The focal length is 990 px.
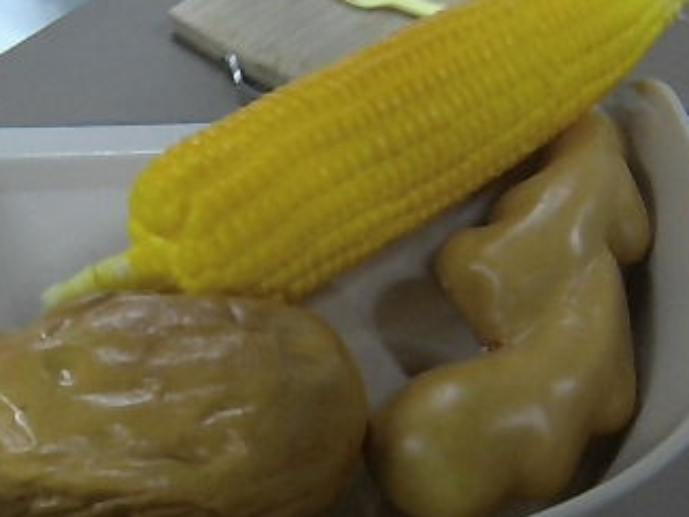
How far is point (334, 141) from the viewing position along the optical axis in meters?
0.215

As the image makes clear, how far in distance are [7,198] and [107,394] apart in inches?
3.44

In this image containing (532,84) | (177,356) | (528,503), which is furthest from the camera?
(532,84)

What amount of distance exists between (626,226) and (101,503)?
0.133 meters

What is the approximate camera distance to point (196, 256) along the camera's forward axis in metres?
0.201

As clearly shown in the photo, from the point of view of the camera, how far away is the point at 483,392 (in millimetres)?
204

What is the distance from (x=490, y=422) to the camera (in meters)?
0.200

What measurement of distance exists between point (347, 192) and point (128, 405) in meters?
0.069

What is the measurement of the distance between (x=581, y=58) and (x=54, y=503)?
6.05 inches

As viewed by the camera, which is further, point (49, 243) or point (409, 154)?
point (49, 243)

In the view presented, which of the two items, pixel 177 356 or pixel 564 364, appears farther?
pixel 564 364

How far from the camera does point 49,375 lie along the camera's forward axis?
180mm

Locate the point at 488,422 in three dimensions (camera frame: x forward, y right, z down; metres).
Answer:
(0.200, 0.028, 0.033)

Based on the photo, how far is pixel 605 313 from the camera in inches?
8.48

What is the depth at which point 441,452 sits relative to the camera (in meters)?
0.197

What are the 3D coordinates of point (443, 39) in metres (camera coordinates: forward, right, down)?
(0.232, 0.022, -0.049)

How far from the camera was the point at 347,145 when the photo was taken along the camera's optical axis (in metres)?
0.216

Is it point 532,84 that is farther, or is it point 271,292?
point 532,84

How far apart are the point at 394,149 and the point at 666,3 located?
0.261 feet

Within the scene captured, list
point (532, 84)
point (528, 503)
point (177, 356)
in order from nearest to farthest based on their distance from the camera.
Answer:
1. point (177, 356)
2. point (528, 503)
3. point (532, 84)

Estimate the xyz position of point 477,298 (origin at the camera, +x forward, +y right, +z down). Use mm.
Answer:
(221, 29, 9)

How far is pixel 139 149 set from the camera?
24.6 cm

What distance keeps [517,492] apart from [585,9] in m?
0.113
